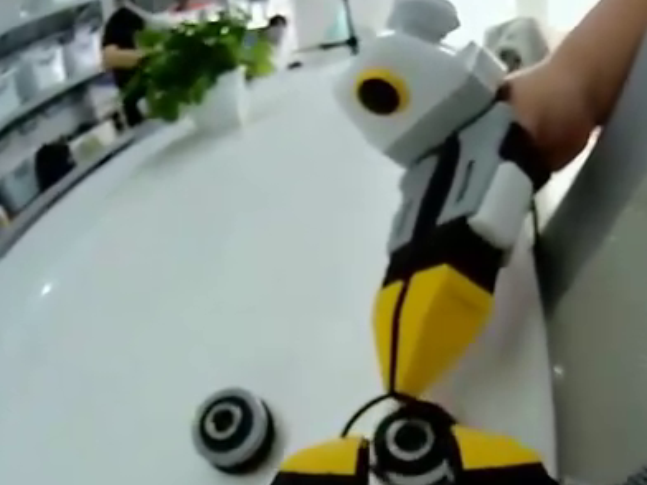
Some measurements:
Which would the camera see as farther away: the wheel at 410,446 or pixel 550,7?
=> pixel 550,7
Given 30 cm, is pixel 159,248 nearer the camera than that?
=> no
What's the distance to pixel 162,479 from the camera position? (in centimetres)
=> 14.6
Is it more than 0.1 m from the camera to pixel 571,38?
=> yes
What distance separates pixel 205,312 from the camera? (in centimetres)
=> 25.0
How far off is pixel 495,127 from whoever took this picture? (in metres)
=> 0.135
